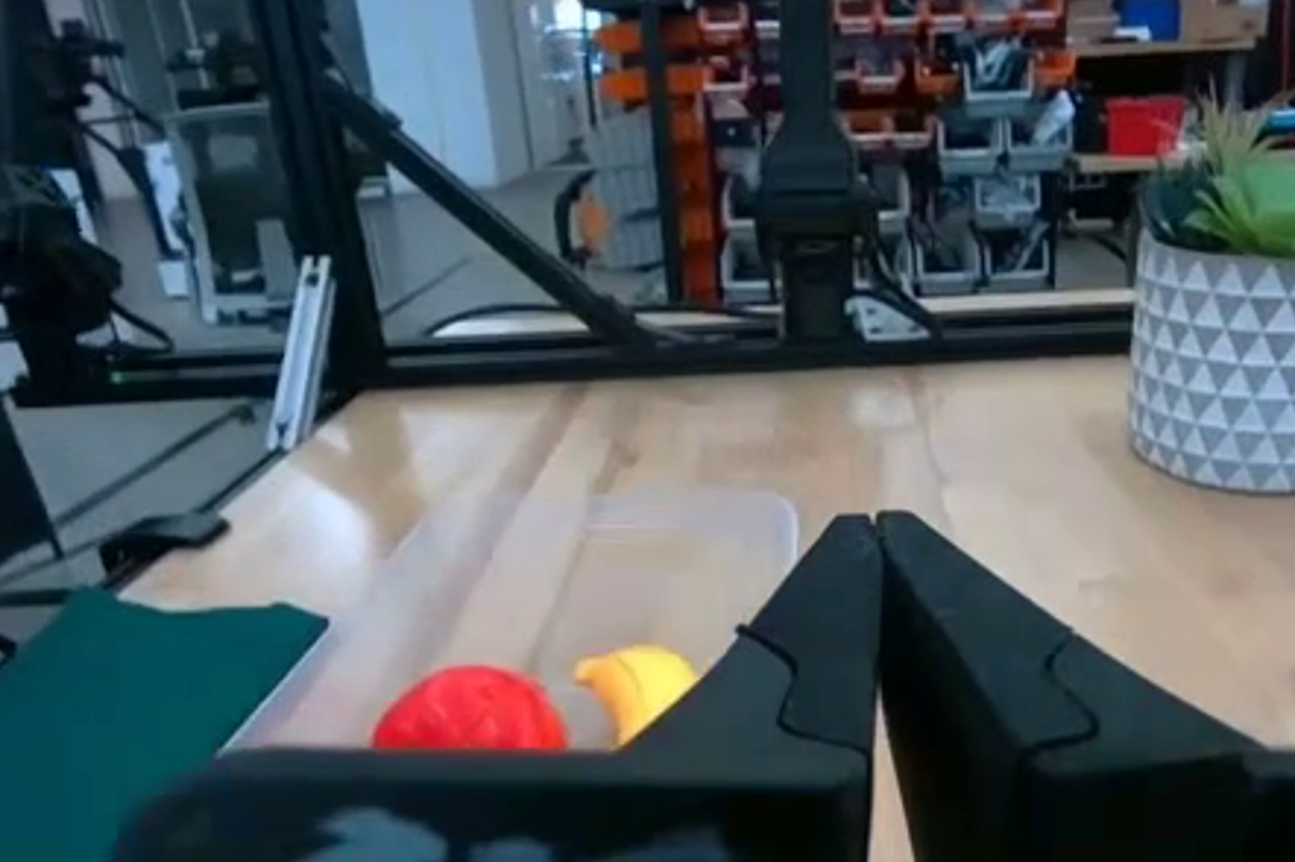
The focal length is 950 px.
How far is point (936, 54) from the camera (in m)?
2.092
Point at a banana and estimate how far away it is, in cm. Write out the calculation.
Position in the image: (640, 678)
Endpoints: (602, 703), (673, 655)
Size in pixels = sqrt((673 - 602)^2 + (703 - 655)^2) = 86 px
Actual size: about 2.9 cm
Depth = focal length * actual size / size in pixels = 950 * 2.9 / 86 = 32.0 cm
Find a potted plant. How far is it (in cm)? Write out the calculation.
Position in the image: (1273, 236)
Endpoints: (1230, 489), (1285, 159)
Size in pixels = sqrt((1285 - 1230)^2 + (489 - 159)^2) = 335 px
Actual size: about 17.0 cm
Depth = focal length * actual size / size in pixels = 950 * 17.0 / 335 = 48.2 cm
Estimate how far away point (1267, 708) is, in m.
0.342
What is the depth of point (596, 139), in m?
2.697
